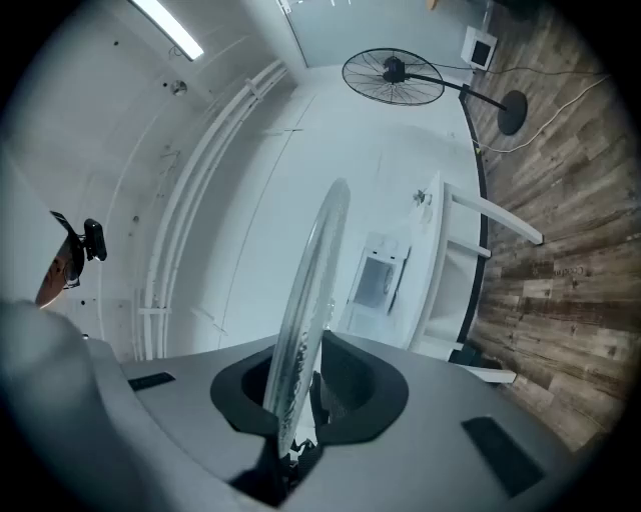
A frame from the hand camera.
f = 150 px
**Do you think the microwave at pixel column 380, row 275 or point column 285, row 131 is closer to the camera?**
The microwave at pixel column 380, row 275, it seems.

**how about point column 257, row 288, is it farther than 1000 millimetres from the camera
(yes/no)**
Yes.

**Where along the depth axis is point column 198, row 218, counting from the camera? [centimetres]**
It's roughly 166.3 centimetres from the lens.

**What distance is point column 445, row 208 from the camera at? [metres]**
Depth: 0.500 metres.

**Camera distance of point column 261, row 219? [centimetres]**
Around 139.5 centimetres.

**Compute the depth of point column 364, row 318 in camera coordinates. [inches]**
The depth is 27.7 inches.

